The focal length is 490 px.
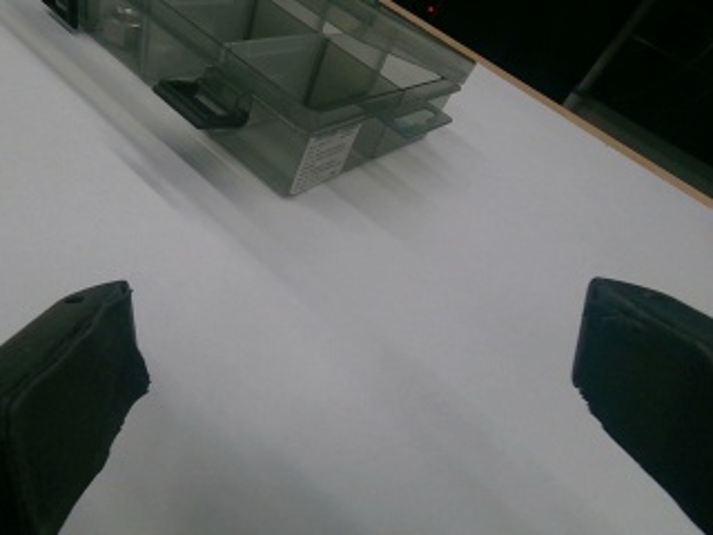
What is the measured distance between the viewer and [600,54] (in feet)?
4.928

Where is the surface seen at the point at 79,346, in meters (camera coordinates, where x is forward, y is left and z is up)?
(0.066, 0.040, -0.011)

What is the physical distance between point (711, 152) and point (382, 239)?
1.748 m

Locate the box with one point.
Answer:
(288, 76)

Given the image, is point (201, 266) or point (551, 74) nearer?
point (201, 266)

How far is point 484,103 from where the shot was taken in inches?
14.31

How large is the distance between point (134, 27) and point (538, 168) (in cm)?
24.4

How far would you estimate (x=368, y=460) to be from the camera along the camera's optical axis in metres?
0.134

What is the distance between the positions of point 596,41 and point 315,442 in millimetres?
1732

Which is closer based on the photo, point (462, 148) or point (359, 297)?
point (359, 297)

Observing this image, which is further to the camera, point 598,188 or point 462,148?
point 598,188

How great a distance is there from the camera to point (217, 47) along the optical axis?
0.180m

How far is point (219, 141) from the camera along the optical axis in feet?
0.673

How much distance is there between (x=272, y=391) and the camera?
137 mm

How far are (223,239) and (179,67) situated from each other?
0.085m

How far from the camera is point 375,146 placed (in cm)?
23.2

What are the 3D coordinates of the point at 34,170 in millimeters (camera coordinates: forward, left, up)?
(158, 111, 34)

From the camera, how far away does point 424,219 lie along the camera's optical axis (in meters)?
0.229
